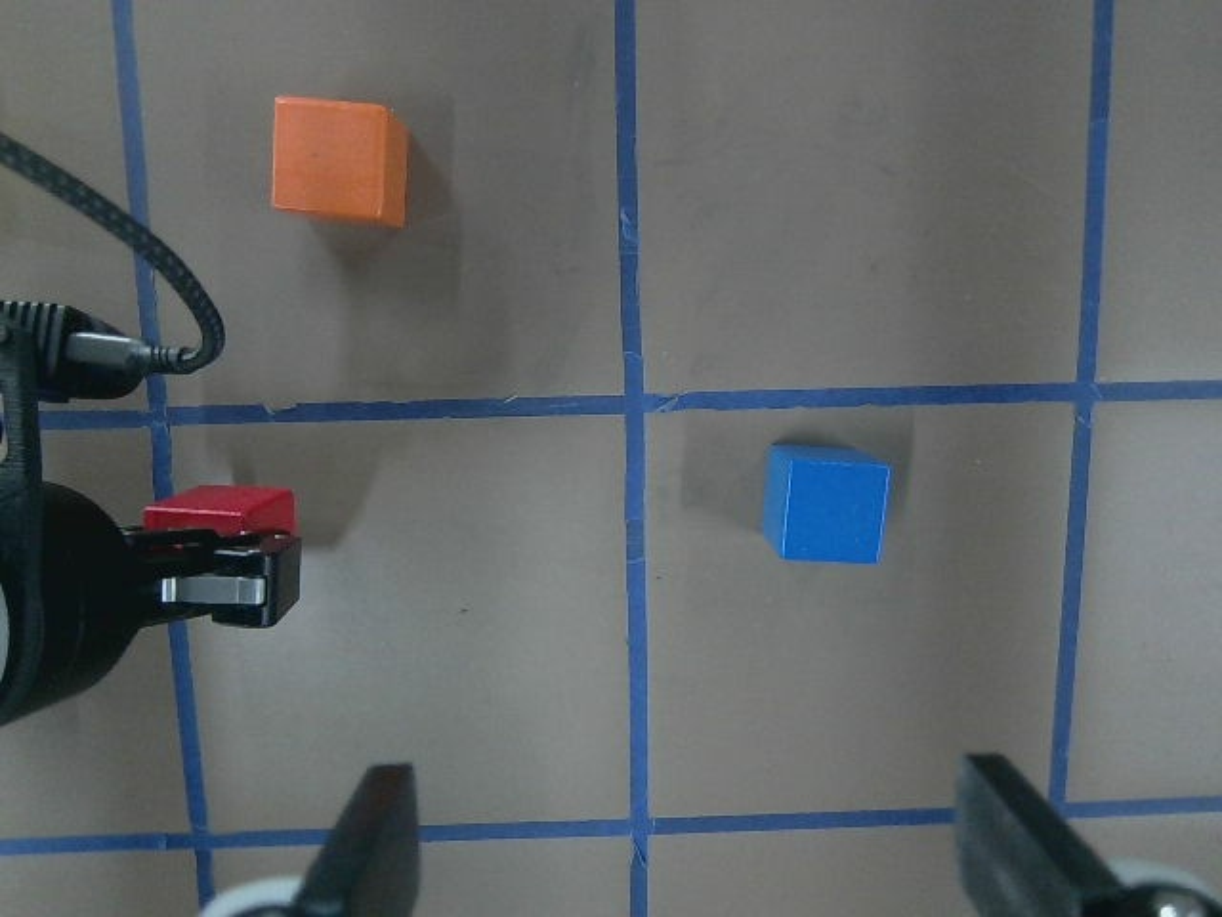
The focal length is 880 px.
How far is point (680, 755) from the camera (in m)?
0.49
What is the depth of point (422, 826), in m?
0.50
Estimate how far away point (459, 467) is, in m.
0.46
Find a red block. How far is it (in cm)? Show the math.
Location: (231, 511)
Edges: (144, 511), (294, 511)
Size in pixels = 294 - 144 = 150 px
True size ≈ 6.7 cm
Distance from the camera = focal length · true size / size in pixels = 880 · 6.7 / 150 = 39.3 cm
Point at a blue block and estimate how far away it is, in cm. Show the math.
Location: (825, 497)
Edges: (767, 500), (885, 510)
Size in pixels = √((885 - 767)² + (510 - 500)²) = 118 px
True size ≈ 5.8 cm
Distance from the camera = focal length · true size / size in pixels = 880 · 5.8 / 118 = 43.3 cm
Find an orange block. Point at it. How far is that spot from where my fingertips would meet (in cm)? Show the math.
Where the fingertips would meet: pixel (682, 784), depth ≈ 16.0 cm
Orange block: pixel (337, 151), depth ≈ 39.0 cm
Ahead = object depth - fingertip depth = 39.0 - 16.0 = 23.0 cm
Right of the fingertips ≈ -13.7 cm
Down from the fingertips ≈ -19.3 cm
Total distance = √(ahead² + right² + down²) = √(23.0² + (-13.7)² + (-19.3)²) = 33.0 cm
